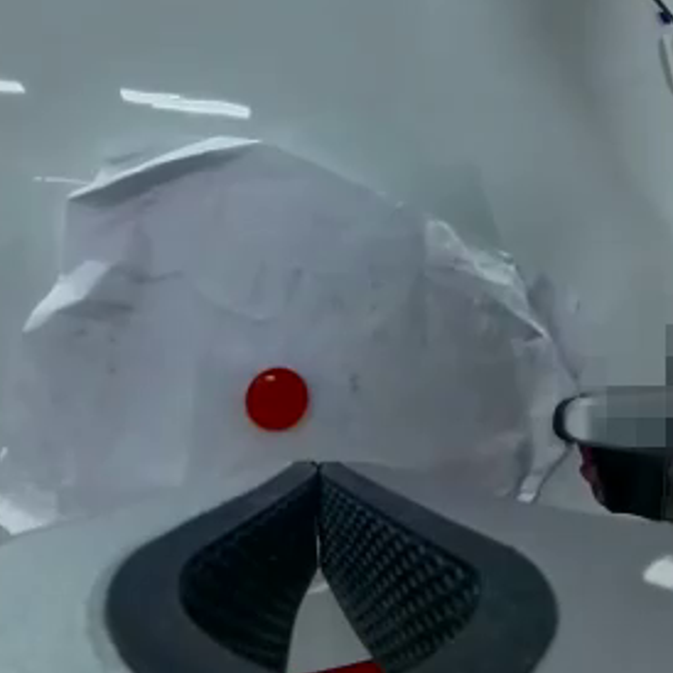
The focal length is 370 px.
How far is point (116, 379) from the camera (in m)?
0.153
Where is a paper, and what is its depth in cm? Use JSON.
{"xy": [246, 278], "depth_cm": 17.3}
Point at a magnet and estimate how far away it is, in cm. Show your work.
Location: (273, 396)
Edge pixels: (246, 399), (308, 399)
Size in pixels = 308 − 246 = 62 px
True size ≈ 3.0 cm
Distance = focal length × true size / size in pixels = 370 × 3.0 / 62 = 17.9 cm
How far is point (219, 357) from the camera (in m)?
0.169
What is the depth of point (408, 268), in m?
0.195
